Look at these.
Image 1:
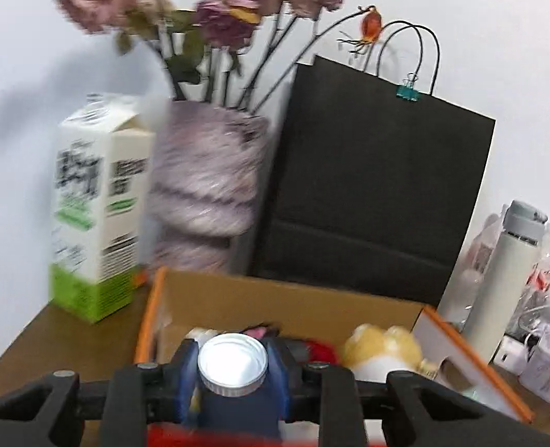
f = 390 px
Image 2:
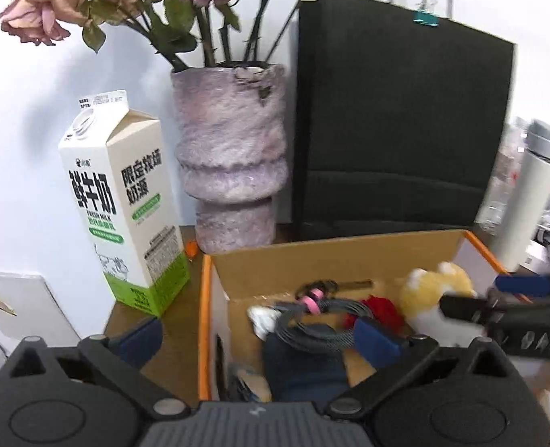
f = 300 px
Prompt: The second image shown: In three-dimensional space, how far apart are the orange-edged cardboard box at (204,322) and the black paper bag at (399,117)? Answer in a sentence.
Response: The distance of the orange-edged cardboard box at (204,322) from the black paper bag at (399,117) is about 286mm.

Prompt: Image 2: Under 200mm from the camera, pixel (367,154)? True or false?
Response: false

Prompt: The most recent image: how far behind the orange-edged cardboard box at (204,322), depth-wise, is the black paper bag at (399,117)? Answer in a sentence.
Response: Behind the orange-edged cardboard box at (204,322), at a greater camera distance, sits the black paper bag at (399,117), by 77mm.

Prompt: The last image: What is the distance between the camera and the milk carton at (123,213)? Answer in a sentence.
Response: Looking through the camera, the milk carton at (123,213) is about 233mm away.

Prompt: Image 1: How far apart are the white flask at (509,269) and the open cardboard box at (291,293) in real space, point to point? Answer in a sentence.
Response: In the real scene, the white flask at (509,269) and the open cardboard box at (291,293) are separated by 309mm, point to point.

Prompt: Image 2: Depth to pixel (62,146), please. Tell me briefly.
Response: Measured from the camera, pixel (62,146) is 215mm away.

